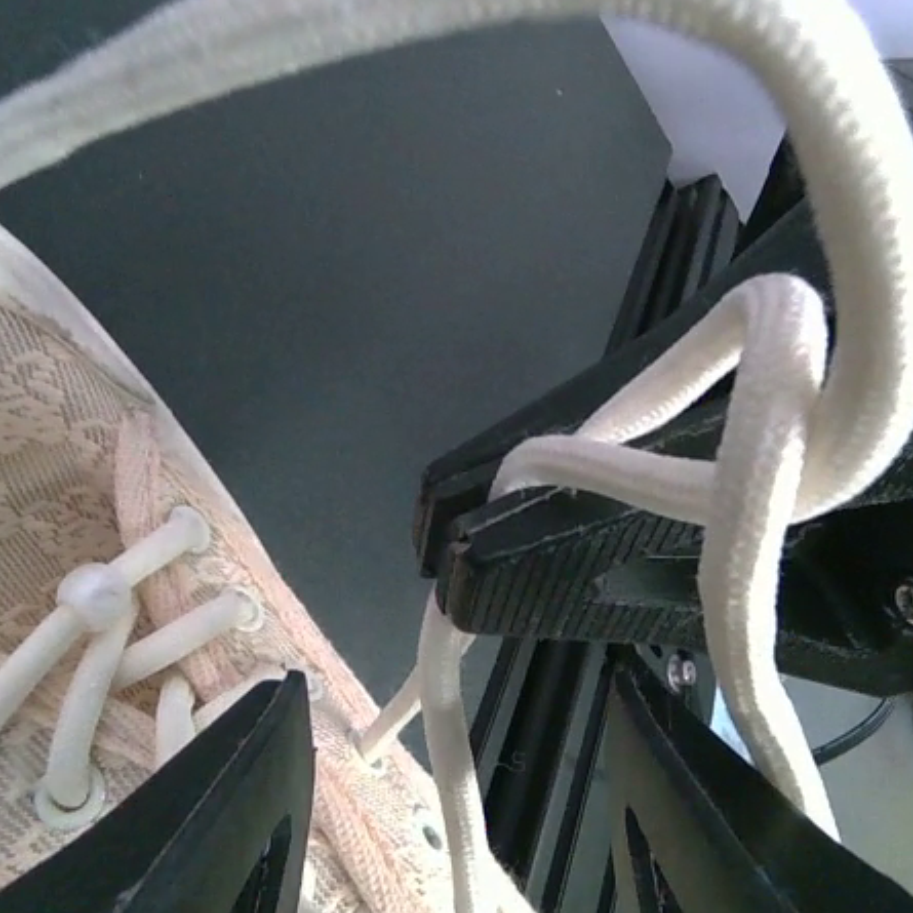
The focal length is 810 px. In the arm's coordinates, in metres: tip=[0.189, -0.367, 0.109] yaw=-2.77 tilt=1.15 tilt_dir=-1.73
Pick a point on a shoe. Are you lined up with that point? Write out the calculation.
Shoe: pixel (37, 593)
Spot straight below the gripper: (451, 726)
Error right in the image: about -0.026 m
Error up in the image: about 0.023 m
Image right, in the arm's axes = (cos(yaw), sin(yaw)) = (cos(-2.77), sin(-2.77)) = (-0.932, -0.363)
Image up, in the arm's axes = (-sin(yaw), cos(yaw)) = (0.363, -0.932)
Move = error right * image right + error up * image up = -0.026 * (-0.932, -0.363) + 0.023 * (0.363, -0.932) = (0.033, -0.012) m
New position = tip + move = (0.189, -0.367) + (0.033, -0.012) = (0.222, -0.379) m
Distance to move = sqrt(0.033^2 + (-0.012)^2) = 0.035 m
Lined up (within 0.02 m)? 0.035 >= 0.02, so no
